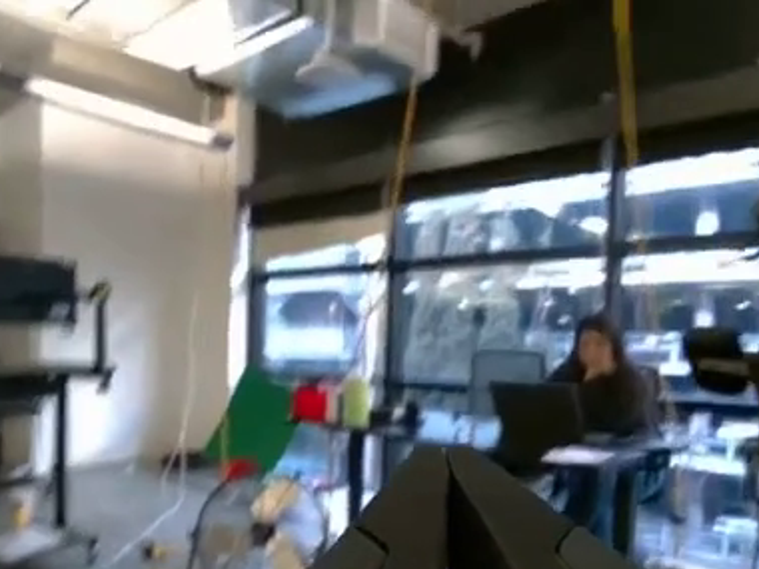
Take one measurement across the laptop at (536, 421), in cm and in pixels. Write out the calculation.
Physical size ≈ 31.6 cm
Endpoints: (501, 425), (583, 417)
Size in pixels = √((583 - 501)² + (425 - 417)²) = 82 px
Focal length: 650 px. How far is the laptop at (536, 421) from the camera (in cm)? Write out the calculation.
Distance from the camera = focal length × physical size / size in pixels = 650 × 31.6 / 82 = 250.5 cm
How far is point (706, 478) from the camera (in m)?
3.118
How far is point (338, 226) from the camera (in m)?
4.614
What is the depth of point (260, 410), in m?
3.693
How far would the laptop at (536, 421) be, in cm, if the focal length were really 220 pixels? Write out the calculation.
Distance from the camera = focal length × physical size / size in pixels = 220 × 31.6 / 82 = 84.8 cm
